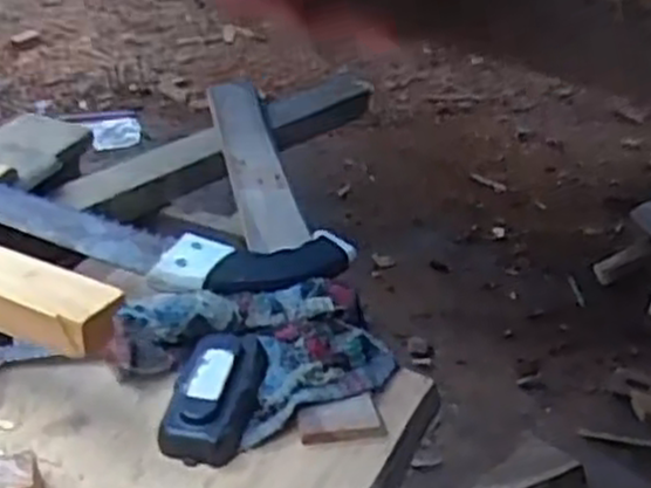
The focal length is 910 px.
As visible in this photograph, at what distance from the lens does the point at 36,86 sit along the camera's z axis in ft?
8.842

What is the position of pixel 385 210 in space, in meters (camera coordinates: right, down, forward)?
(0.142, -0.080, 2.176)

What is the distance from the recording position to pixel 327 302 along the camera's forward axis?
0.660m

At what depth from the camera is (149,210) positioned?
0.862 meters

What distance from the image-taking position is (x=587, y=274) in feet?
6.247

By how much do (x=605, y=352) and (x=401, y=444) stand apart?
117.7cm

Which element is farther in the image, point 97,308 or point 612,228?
point 612,228

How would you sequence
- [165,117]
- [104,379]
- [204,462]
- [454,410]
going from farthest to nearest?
[165,117]
[454,410]
[104,379]
[204,462]

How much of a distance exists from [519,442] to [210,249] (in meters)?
0.931

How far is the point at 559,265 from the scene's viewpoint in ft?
6.337

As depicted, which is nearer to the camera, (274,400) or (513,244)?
(274,400)

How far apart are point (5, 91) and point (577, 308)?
1757 millimetres

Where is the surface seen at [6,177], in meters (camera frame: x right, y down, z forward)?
(-0.264, -0.055, 0.743)

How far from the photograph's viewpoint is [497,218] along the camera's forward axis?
213.4 centimetres

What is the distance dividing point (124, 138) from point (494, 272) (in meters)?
1.135

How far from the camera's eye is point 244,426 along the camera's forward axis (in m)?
0.571

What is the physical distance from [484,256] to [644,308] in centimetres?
34.8

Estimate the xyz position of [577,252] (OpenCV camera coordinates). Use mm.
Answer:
(537, 18, 1976)

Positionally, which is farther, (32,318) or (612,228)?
(612,228)

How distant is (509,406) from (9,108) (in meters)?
1.747

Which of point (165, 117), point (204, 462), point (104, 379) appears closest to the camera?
point (204, 462)

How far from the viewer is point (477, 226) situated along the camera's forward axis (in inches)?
82.99

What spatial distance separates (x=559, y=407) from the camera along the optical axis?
1.571 metres
